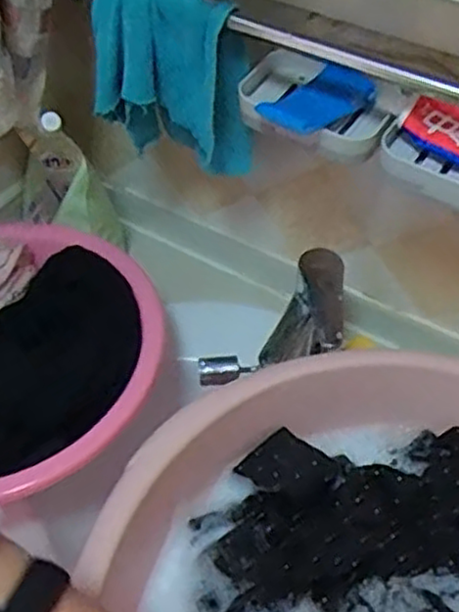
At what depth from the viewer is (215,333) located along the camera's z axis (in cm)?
84.1

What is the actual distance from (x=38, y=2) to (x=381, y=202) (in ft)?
1.214

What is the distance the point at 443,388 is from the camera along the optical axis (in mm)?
607

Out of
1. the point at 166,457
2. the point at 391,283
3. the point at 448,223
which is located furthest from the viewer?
the point at 391,283

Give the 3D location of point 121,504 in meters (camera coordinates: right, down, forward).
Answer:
(-0.077, 0.142, 0.510)

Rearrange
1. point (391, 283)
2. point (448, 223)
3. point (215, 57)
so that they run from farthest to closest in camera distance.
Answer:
1. point (391, 283)
2. point (448, 223)
3. point (215, 57)

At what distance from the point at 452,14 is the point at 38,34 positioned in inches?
14.82

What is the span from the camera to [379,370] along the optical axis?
59.1cm

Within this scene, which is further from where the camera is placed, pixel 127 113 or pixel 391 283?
pixel 391 283

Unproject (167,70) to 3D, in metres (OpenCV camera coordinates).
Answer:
(-0.055, -0.210, 0.628)

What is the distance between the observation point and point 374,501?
0.549 meters

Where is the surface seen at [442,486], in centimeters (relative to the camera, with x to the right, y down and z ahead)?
(16.1, 13.6, 54.7)

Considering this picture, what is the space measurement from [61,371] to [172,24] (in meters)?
0.349

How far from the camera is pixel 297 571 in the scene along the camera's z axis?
19.99 inches

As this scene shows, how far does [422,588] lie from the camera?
1.725 ft

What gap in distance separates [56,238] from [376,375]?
38.6cm

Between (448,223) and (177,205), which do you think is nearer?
(448,223)

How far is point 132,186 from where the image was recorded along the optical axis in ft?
2.959

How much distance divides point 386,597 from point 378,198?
1.206 feet

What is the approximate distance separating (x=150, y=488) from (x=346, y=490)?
156 mm

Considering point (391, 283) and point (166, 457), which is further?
point (391, 283)

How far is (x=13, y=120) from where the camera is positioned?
0.616m

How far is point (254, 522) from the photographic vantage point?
56.6cm
